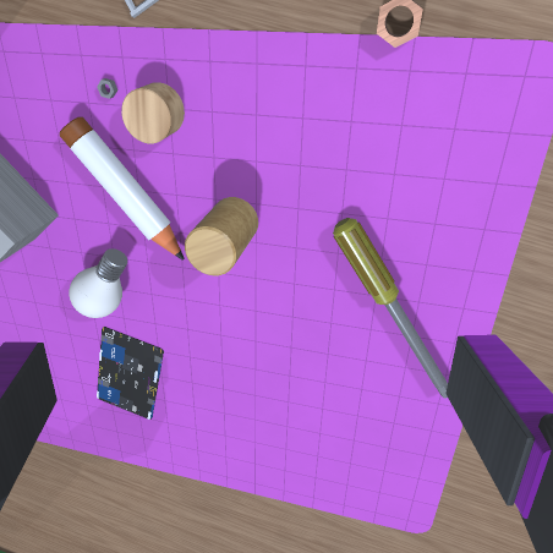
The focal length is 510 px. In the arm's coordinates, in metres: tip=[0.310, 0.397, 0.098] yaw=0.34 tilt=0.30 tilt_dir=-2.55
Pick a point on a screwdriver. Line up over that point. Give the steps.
Screwdriver: at (383, 290)
Going straight down, the gripper lands at: (348, 152)
Gap right in the picture: about 0.030 m
Gap up in the picture: about -0.076 m
Picture right, in the arm's axes = (cos(yaw), sin(yaw)) = (cos(0.34), sin(0.34)) = (0.943, 0.333)
Picture up, in the arm's axes = (-sin(yaw), cos(yaw)) = (-0.333, 0.943)
Move = gap right * picture right + gap up * picture up = 0.030 * (0.943, 0.333) + (-0.076) * (-0.333, 0.943) = (0.054, -0.062) m
Target = tip + move = (0.310, 0.397) + (0.054, -0.062) = (0.364, 0.335) m
Distance to move = sqrt(0.054^2 + (-0.062)^2) = 0.082 m
Lined up before the move (within 0.02 m)? 0.082 >= 0.02, so no
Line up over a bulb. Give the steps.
Bulb: at (99, 285)
Going straight down, the gripper lands at: (348, 152)
Gap right in the picture: about -0.157 m
Gap up in the picture: about -0.095 m
Picture right, in the arm's axes = (cos(yaw), sin(yaw)) = (cos(0.34), sin(0.34)) = (0.943, 0.333)
Picture up, in the arm's axes = (-sin(yaw), cos(yaw)) = (-0.333, 0.943)
Move = gap right * picture right + gap up * picture up = -0.157 * (0.943, 0.333) + (-0.095) * (-0.333, 0.943) = (-0.116, -0.142) m
Target = tip + move = (0.310, 0.397) + (-0.116, -0.142) = (0.194, 0.255) m
Distance to move = sqrt((-0.116)^2 + (-0.142)^2) = 0.183 m
Lined up before the move (within 0.02 m)? 0.183 >= 0.02, so no
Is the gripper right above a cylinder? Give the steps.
Cylinder: at (222, 236)
Going straight down, the gripper lands at: (348, 152)
Gap right in the picture: about -0.059 m
Gap up in the picture: about -0.038 m
Picture right, in the arm's axes = (cos(yaw), sin(yaw)) = (cos(0.34), sin(0.34)) = (0.943, 0.333)
Picture up, in the arm's axes = (-sin(yaw), cos(yaw)) = (-0.333, 0.943)
Move = gap right * picture right + gap up * picture up = -0.059 * (0.943, 0.333) + (-0.038) * (-0.333, 0.943) = (-0.043, -0.055) m
Target = tip + move = (0.310, 0.397) + (-0.043, -0.055) = (0.267, 0.342) m
Distance to move = sqrt((-0.043)^2 + (-0.055)^2) = 0.070 m
Lined up (within 0.02 m)? 0.070 >= 0.02, so no
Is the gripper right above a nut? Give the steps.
Nut: at (409, 34)
Going straight down, the gripper lands at: (348, 152)
Gap right in the picture: about 0.025 m
Gap up in the picture: about 0.060 m
Picture right, in the arm's axes = (cos(yaw), sin(yaw)) = (cos(0.34), sin(0.34)) = (0.943, 0.333)
Picture up, in the arm's axes = (-sin(yaw), cos(yaw)) = (-0.333, 0.943)
Move = gap right * picture right + gap up * picture up = 0.025 * (0.943, 0.333) + 0.060 * (-0.333, 0.943) = (0.004, 0.065) m
Target = tip + move = (0.310, 0.397) + (0.004, 0.065) = (0.314, 0.462) m
Distance to move = sqrt(0.004^2 + 0.065^2) = 0.065 m
Lined up (within 0.02 m)? 0.065 >= 0.02, so no
